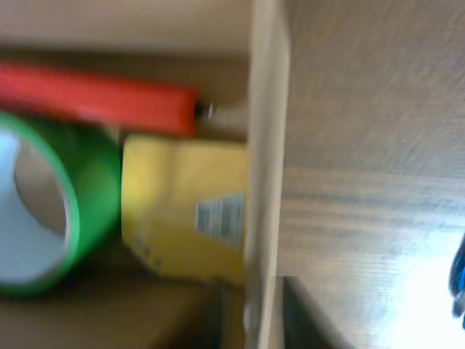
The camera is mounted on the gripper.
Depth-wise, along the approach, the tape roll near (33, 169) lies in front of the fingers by 4 in.
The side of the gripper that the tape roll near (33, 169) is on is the left.
